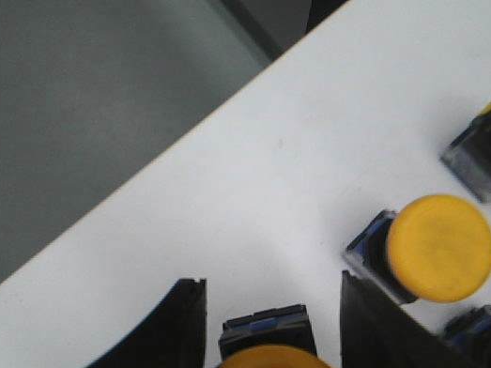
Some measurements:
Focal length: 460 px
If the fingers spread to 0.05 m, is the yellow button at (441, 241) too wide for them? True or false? False.
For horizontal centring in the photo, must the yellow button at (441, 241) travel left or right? Left.
